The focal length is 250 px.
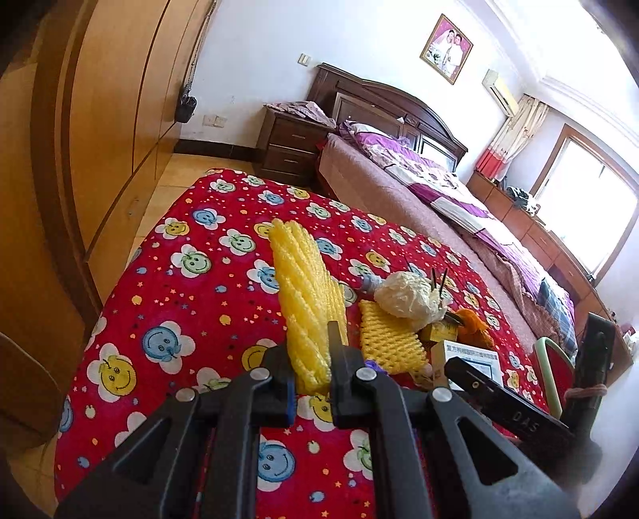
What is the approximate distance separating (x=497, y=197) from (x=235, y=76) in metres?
3.29

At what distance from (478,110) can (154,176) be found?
335.1cm

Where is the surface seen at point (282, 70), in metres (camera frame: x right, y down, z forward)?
(-0.252, -1.448, 1.405)

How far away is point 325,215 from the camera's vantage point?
365 millimetres

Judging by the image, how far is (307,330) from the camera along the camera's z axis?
0.09 metres

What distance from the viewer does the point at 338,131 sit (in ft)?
5.49

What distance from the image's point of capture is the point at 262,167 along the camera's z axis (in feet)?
5.30

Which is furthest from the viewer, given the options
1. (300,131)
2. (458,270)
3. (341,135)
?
(341,135)

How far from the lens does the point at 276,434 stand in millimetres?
127

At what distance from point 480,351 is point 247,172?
5.963 feet

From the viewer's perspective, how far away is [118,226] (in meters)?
0.55

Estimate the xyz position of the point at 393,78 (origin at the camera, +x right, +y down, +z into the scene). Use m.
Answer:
(0.686, -1.668, 1.659)

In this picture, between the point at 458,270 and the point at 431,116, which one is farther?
the point at 431,116

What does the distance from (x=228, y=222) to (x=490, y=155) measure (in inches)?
146.42

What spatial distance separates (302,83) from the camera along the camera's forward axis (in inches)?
60.36

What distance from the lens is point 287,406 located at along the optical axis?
0.210 ft

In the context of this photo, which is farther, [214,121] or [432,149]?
[432,149]

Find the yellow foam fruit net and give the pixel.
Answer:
(305, 296)
